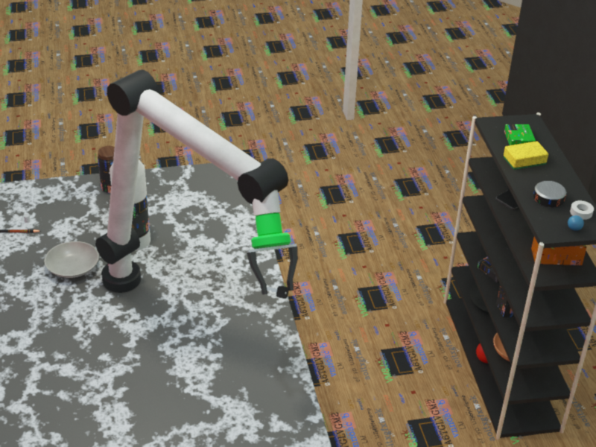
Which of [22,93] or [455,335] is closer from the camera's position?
[455,335]

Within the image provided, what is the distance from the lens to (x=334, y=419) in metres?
3.157

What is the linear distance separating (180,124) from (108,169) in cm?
74.3

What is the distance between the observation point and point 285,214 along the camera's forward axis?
13.050ft

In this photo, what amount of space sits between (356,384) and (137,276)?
1017mm

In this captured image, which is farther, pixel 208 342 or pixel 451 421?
pixel 451 421

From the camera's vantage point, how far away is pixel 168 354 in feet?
7.816

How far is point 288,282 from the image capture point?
84.38 inches

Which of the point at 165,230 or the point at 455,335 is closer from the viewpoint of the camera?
the point at 165,230

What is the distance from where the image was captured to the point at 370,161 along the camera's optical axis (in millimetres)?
4283

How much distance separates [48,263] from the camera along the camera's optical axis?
2.594 meters

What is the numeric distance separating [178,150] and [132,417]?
2.214 m

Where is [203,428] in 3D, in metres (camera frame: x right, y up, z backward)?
(-0.207, -0.446, -2.210)

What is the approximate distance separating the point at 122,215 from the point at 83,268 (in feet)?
0.949

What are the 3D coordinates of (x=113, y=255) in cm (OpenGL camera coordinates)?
(-44.9, -7.7, -246.3)

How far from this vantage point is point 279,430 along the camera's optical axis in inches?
87.03

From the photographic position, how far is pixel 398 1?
5492mm
